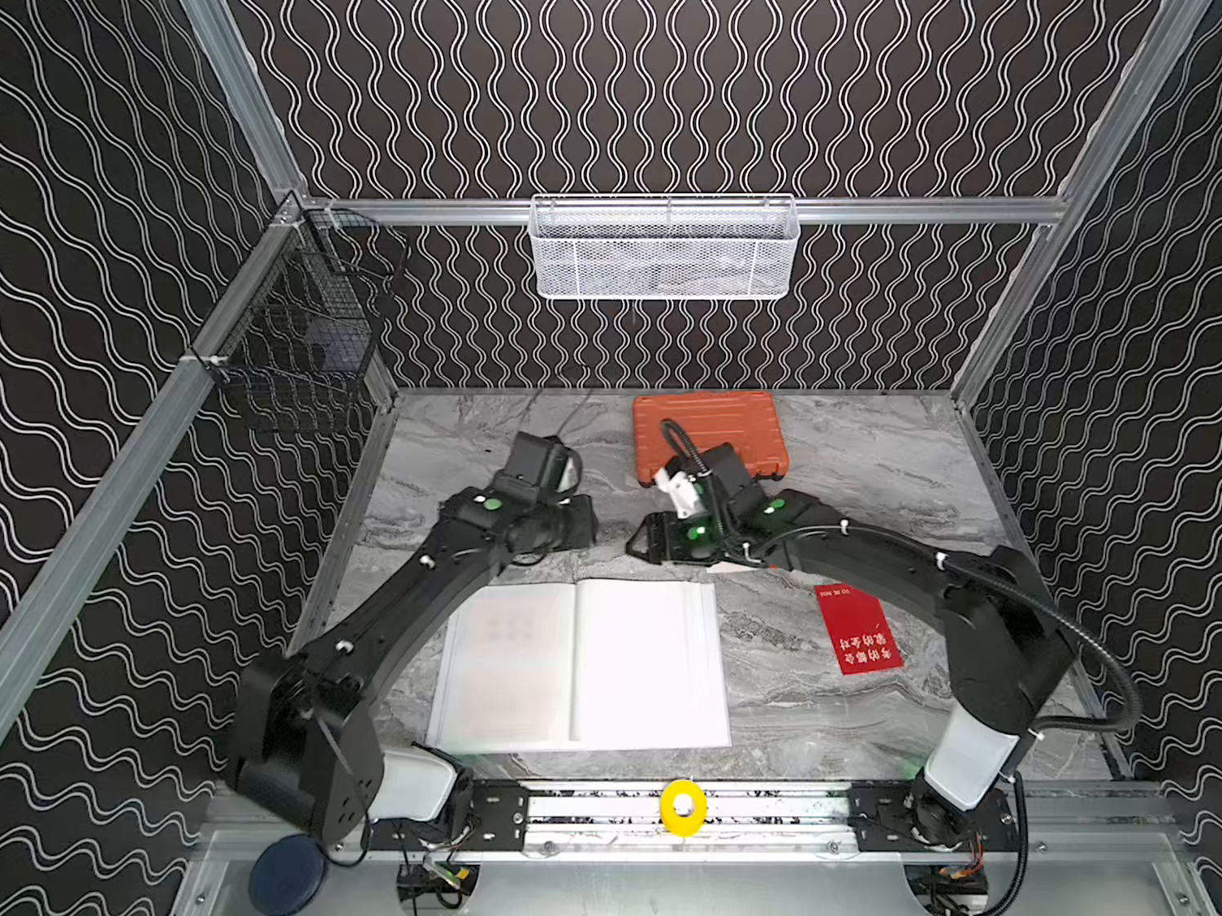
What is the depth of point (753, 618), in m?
0.934
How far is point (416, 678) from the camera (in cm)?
87.7
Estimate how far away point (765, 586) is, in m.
0.970
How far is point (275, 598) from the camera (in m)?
0.911
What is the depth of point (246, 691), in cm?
42.5
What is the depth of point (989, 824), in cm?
75.3
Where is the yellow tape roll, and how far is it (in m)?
(683, 825), 0.747 m
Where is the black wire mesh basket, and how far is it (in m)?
(317, 310), 1.051 m
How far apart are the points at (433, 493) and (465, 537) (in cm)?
56.2
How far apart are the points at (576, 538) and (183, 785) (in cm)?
55.2
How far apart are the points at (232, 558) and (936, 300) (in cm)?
120.5
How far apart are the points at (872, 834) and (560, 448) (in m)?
0.611
